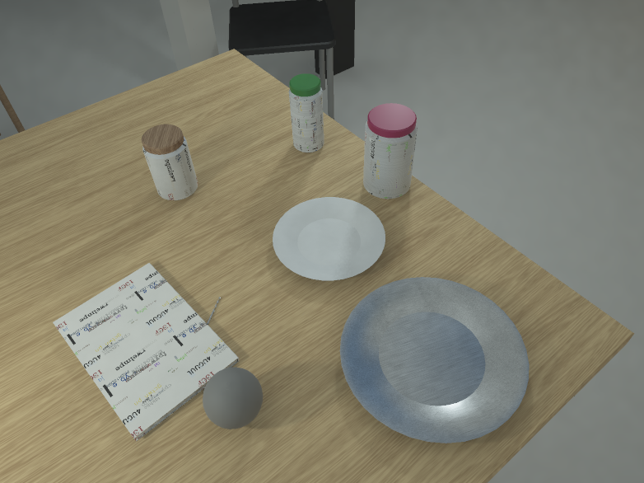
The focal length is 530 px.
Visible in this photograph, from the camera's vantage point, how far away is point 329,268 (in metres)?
0.82

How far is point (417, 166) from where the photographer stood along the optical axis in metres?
2.31

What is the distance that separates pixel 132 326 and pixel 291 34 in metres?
1.75

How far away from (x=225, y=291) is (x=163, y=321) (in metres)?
0.10

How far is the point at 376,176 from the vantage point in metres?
0.89

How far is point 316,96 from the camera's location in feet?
3.05

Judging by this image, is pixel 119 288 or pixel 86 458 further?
pixel 119 288

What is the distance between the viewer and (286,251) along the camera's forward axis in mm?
836

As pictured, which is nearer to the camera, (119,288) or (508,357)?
(508,357)

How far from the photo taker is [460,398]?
0.67m

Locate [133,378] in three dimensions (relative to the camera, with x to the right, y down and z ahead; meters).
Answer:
(-0.249, 0.181, 0.700)

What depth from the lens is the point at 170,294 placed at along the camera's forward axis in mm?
790

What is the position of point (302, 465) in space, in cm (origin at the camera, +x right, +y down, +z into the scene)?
(-2.3, 26.6, 62.8)

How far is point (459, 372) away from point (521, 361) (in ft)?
0.27

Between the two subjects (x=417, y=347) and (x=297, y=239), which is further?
(x=297, y=239)

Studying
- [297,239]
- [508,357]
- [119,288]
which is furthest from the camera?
[297,239]

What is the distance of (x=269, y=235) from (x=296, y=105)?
24.3 centimetres

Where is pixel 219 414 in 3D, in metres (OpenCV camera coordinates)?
(-0.119, 0.201, 0.615)

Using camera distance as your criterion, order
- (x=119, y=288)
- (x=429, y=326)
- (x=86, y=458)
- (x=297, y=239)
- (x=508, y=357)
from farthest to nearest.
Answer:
(x=297, y=239) → (x=119, y=288) → (x=429, y=326) → (x=508, y=357) → (x=86, y=458)

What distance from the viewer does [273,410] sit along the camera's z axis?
26.54 inches

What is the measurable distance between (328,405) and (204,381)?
0.17 meters

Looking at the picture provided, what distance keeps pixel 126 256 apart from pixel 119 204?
12.9cm

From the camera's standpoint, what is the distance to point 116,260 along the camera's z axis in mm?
853
